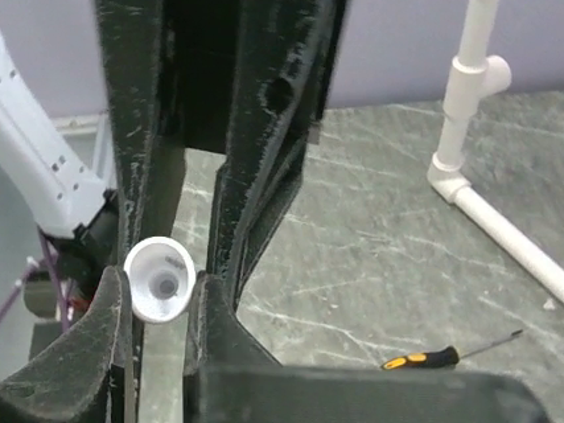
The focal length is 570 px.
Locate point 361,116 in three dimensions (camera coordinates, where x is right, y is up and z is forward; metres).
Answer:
(0.106, 0.132, 0.827)

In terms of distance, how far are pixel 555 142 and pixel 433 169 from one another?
0.188m

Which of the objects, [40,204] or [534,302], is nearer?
[40,204]

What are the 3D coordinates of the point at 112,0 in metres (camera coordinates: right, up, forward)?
(-0.043, 0.053, 0.140)

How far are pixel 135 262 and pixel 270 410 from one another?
106 millimetres

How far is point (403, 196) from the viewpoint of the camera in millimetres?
741

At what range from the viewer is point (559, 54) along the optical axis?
2.733ft

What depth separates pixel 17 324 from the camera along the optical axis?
0.626 metres

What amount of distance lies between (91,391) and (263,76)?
0.314ft

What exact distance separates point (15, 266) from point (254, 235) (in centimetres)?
60.1

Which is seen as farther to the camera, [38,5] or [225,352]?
[38,5]

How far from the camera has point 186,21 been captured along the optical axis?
0.151m

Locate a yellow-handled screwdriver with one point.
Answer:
[425, 360]

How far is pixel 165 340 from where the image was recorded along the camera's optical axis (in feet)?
2.040

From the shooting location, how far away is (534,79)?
860 millimetres

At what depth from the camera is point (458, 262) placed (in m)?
0.680

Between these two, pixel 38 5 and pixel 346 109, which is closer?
pixel 38 5

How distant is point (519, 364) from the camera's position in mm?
607
